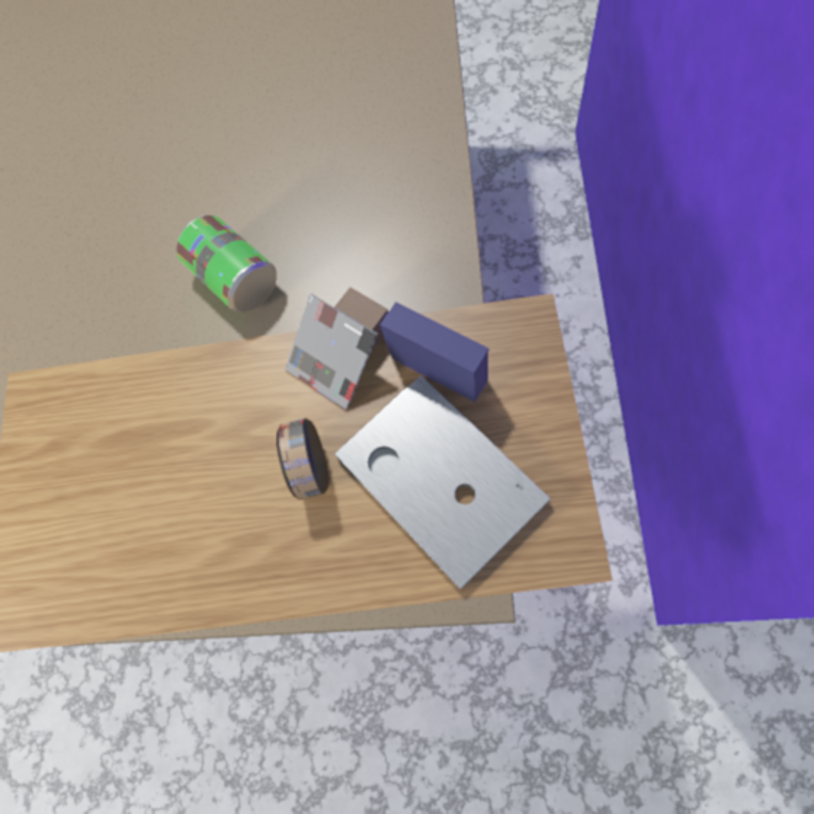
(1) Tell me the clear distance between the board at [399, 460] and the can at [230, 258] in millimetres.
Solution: 217
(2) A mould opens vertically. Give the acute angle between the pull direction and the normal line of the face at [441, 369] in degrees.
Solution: 90
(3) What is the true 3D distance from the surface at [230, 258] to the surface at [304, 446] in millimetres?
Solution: 259
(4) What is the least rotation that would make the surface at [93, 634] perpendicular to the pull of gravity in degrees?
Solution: 1
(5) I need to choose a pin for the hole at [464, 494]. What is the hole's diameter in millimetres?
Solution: 24
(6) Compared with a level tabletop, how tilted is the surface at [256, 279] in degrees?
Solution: 90
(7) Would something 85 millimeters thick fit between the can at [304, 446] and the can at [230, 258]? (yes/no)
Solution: yes
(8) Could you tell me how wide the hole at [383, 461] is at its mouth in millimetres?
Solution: 36
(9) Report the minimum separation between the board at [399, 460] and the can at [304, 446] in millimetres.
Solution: 13
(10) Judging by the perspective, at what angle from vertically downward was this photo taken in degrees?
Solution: 20
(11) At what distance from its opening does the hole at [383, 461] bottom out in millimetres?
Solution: 13
